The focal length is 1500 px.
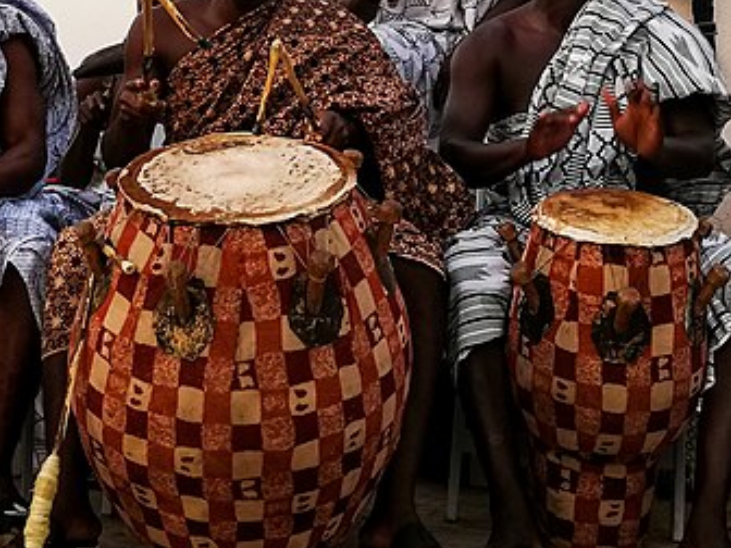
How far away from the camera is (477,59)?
388cm

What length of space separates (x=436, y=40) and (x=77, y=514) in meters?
2.06

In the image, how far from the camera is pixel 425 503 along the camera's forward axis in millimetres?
4040

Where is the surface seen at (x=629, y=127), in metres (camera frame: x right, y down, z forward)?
(0.61, -0.34, 3.46)

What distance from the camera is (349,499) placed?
302cm

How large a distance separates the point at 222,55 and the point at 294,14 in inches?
7.9

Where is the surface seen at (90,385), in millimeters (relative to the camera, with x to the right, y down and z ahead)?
(-528, 213, 2950)

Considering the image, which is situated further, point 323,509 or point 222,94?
point 222,94

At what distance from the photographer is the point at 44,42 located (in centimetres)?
374

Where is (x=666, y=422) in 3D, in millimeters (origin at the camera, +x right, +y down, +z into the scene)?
(649, 320, 3247)

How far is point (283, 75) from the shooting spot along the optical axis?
139 inches

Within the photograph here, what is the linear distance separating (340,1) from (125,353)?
6.68 ft

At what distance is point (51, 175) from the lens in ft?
13.2

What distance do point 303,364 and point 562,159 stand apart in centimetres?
116

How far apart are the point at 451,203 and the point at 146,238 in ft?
3.33

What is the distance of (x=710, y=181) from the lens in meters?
3.76

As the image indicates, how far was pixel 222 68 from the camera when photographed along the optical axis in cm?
362

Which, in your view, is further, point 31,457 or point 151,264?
point 31,457

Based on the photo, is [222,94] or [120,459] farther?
[222,94]

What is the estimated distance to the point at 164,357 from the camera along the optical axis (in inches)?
111

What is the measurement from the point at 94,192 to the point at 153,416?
1225 mm
